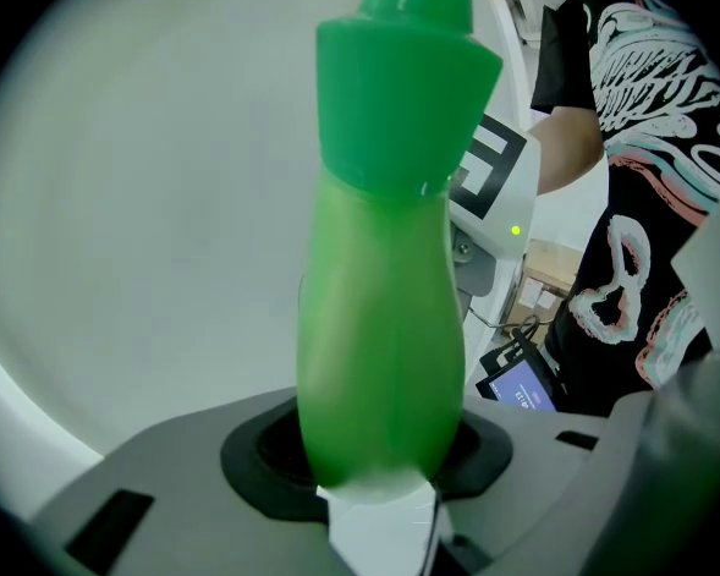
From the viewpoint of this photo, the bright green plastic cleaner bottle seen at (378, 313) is 0.05 meters away.
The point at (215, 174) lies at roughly 0.15 meters from the camera.
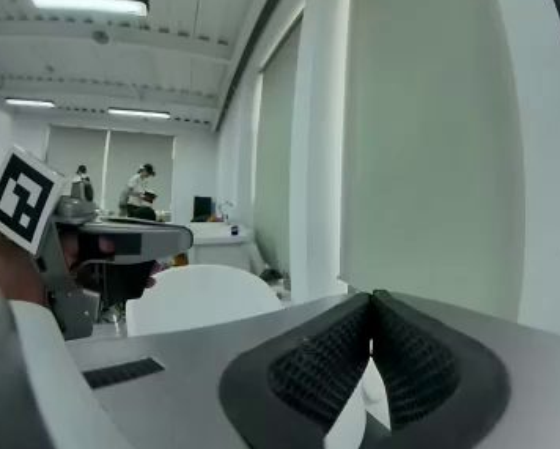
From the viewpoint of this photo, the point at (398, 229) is 0.70 meters away.
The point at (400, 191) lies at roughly 0.68 meters from the camera.
